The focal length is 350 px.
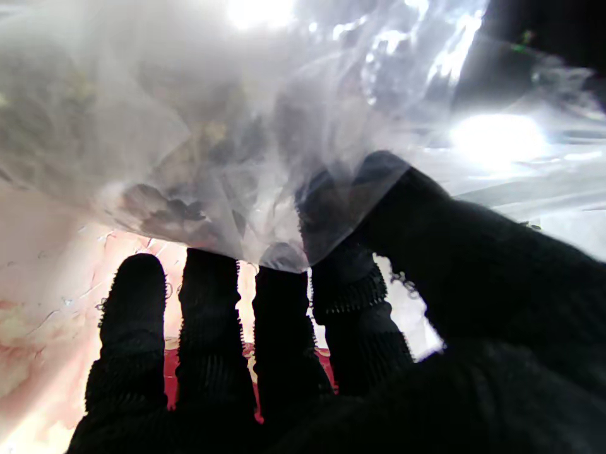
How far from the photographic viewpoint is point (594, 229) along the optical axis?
2.152 feet

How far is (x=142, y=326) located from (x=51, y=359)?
0.132 metres

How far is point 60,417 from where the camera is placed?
0.629 ft

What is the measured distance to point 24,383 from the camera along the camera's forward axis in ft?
0.557

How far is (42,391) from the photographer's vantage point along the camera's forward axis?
181 mm

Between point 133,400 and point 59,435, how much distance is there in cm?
15.9

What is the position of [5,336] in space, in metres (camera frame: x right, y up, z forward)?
(-0.148, -0.055, 0.160)

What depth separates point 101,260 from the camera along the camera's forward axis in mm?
230

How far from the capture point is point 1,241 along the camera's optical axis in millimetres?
159

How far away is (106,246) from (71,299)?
4.6 centimetres

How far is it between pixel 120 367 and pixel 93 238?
15.9 centimetres

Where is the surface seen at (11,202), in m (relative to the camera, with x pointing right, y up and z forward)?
(-0.150, 0.013, 0.164)

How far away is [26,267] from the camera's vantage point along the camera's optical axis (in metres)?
0.172

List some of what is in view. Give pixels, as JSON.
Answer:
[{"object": "film", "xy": [192, 127]}]

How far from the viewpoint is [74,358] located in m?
0.204
